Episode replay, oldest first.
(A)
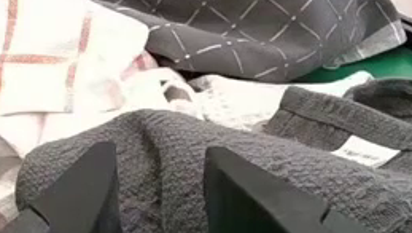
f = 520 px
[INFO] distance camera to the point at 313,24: 16.2 inches
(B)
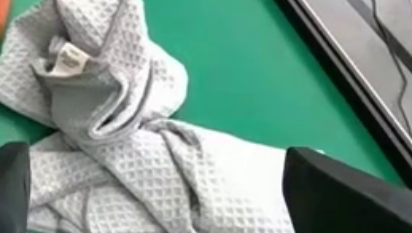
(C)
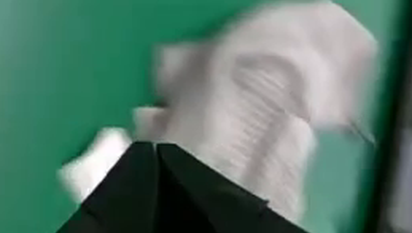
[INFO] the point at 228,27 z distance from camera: 16.0 inches
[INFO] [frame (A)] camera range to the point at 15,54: 13.4 inches
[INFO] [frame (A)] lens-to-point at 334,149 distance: 10.2 inches
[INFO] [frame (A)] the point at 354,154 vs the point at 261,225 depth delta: 6.7 inches
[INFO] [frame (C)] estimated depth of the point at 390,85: 21.9 inches
